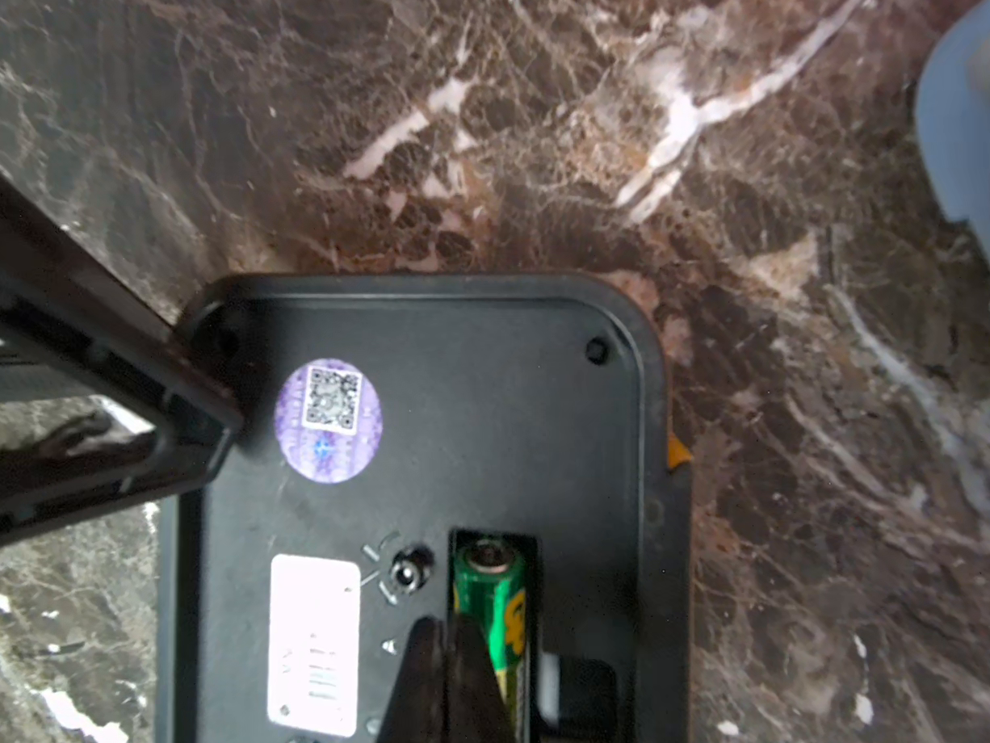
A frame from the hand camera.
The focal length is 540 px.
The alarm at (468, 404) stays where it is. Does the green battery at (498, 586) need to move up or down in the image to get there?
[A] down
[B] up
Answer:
[B] up
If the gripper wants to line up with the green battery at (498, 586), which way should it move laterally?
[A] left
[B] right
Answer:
[B] right
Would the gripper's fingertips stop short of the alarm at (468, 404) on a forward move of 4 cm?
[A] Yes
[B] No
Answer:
[B] No
